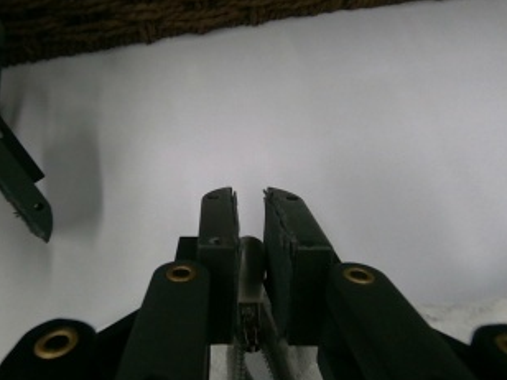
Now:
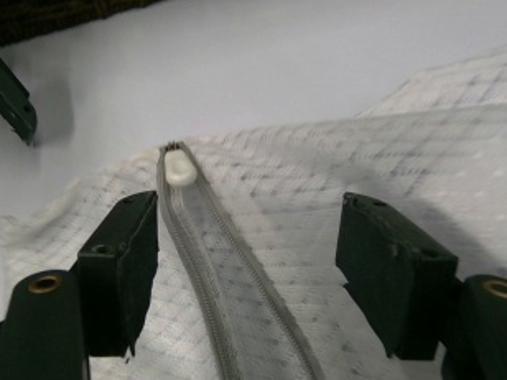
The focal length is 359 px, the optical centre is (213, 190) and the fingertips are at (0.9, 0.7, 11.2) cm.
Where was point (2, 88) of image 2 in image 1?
[5, 179]
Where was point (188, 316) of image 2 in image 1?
out of view
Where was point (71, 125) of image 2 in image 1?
[99, 208]
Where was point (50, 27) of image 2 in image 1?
[78, 48]
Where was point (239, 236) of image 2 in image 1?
out of view
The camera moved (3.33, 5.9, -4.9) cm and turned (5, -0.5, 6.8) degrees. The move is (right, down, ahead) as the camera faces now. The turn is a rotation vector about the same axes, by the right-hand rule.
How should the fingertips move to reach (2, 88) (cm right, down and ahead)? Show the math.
Match in image 1: (5, 179)
Lens distortion: small
With the camera's turn undone = (5, 179) rotated by (-5, 0.5, -6.8) degrees = (10, 235)
Disparity in y = 235 - 88 = 147 px
Pixels from centre = 235 - 190 = 45 px
Depth = (focal length * move down - pixels from centre * move ahead) / disparity = (359 * 5.9 - 45 * (-4.9)) / 147 = (2118.1 - (-220.5)) / 147 = 2338.6 / 147 = 15.9 cm
Right of the camera = (x - centre x) * depth / focal length = (2 - 213) * 15.9 / 359 = -9.3 cm
Down from the camera = (y - centre y) * depth / focal length = (88 - 190) * 15.9 / 359 = -4.5 cm
From the fingertips = (right, down, depth) - fingertips = (-9.3, -4.5, 15.9) - (0.9, 0.7, 11.2) = (-10.2, -5.2, 4.7) cm
Between the fingers? no
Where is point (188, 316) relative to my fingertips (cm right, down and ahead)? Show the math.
Match in image 1: out of view, so can't triangulate
Estimated depth: about 11.2 cm
Right of the camera = (x - centre x) * depth / focal length = (188 - 213) * 11.2 / 359 = -0.8 cm
Down from the camera = (y - centre y) * depth / focal length = (316 - 190) * 11.2 / 359 = 3.9 cm
From the fingertips = (right, down, depth) - fingertips = (-0.8, 3.9, 11.2) - (0.9, 0.7, 11.2) = (-1.7, 3.2, 0.0) cm
Between the fingers? no
